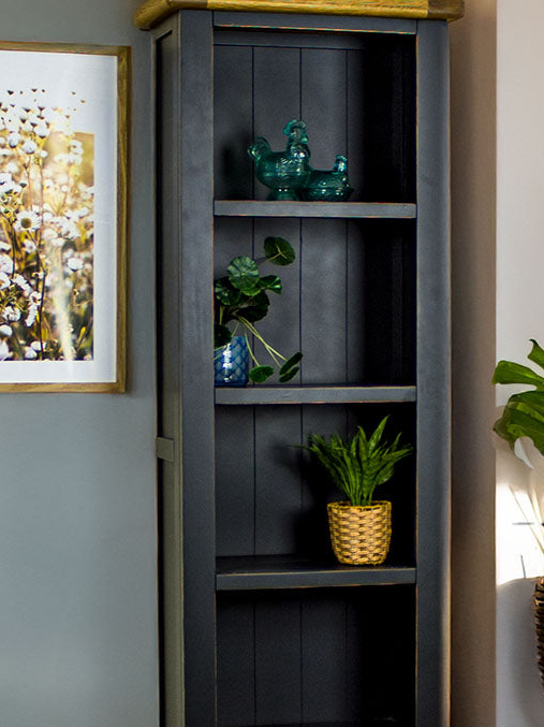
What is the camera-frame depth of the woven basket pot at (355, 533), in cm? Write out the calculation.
Edge pixels: (373, 501), (373, 566)
Real size across the view ≈ 15.1 cm
Apparent size = 566 − 501 = 65 px
Focal length ≈ 1450 px
Depth = focal length × real size / apparent size = 1450 × 15.1 / 65 = 336.8 cm
